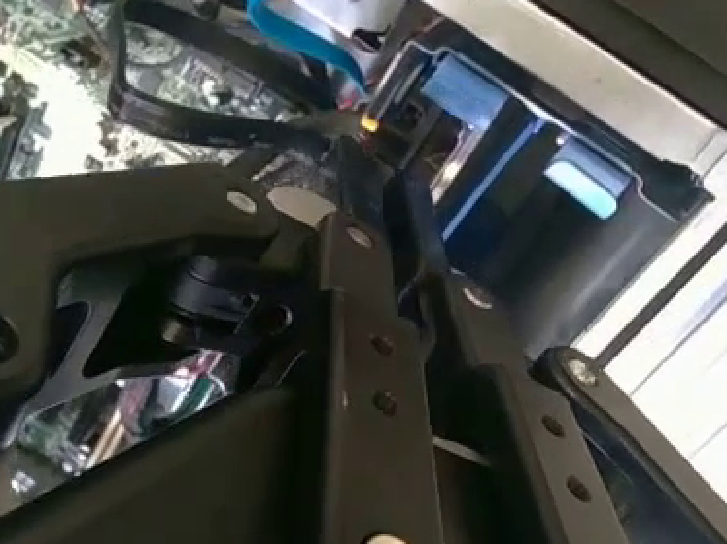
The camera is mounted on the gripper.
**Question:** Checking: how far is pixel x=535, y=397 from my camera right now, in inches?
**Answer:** about 3.9 inches

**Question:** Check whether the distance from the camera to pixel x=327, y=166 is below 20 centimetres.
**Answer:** yes

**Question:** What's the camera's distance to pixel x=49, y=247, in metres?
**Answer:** about 0.084 metres

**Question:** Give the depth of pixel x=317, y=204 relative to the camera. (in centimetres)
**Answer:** about 13.1 centimetres

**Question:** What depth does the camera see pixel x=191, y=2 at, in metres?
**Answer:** about 0.319 metres

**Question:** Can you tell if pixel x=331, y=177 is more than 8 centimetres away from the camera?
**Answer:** yes

